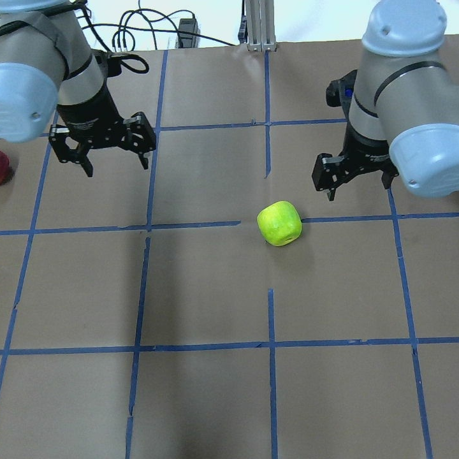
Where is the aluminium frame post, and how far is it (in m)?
(261, 37), 1.035 m
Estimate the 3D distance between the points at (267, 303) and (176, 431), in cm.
26.4
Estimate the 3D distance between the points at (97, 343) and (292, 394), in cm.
36.0
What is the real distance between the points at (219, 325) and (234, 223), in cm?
20.4
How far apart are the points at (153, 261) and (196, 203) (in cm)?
14.4
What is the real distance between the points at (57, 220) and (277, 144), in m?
0.48
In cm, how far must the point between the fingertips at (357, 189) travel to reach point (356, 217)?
16.8
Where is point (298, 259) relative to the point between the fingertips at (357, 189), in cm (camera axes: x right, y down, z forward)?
-8.5, 12.3, 13.2
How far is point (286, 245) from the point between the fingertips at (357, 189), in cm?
20.4
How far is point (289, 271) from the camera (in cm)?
83.7
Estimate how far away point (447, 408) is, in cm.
72.7
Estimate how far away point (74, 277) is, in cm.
86.2
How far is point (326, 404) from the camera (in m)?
0.74
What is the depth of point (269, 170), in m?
0.94
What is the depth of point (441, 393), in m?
0.74
